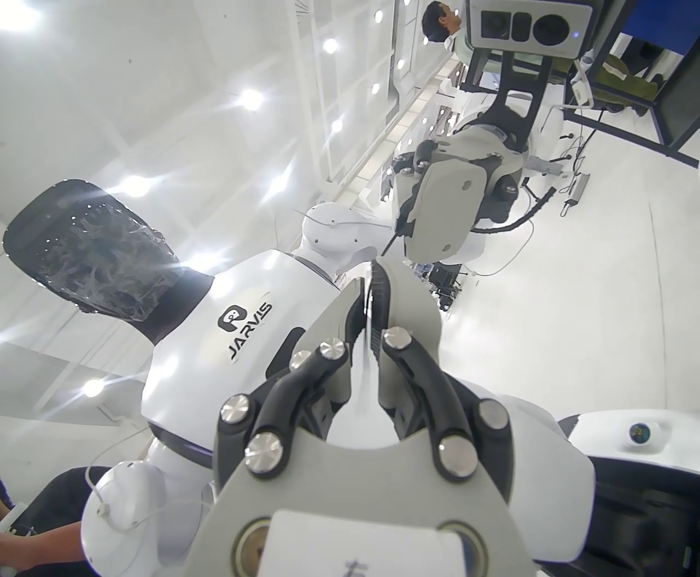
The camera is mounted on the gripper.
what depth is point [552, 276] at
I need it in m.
2.08 metres

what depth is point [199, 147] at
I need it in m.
2.91 metres

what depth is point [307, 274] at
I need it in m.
0.38 metres

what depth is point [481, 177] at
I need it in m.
0.13 metres

